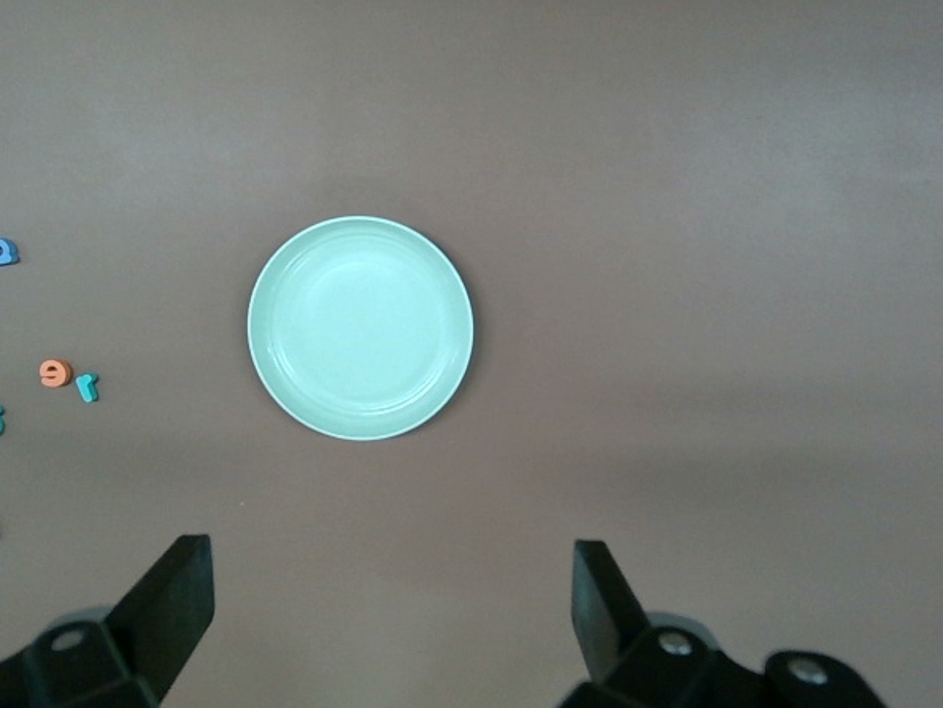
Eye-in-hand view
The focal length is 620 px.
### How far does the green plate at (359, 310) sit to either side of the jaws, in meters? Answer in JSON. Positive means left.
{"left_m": 0.06}

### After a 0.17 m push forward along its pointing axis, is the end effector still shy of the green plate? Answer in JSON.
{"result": true}

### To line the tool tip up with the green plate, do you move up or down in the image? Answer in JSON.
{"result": "up"}

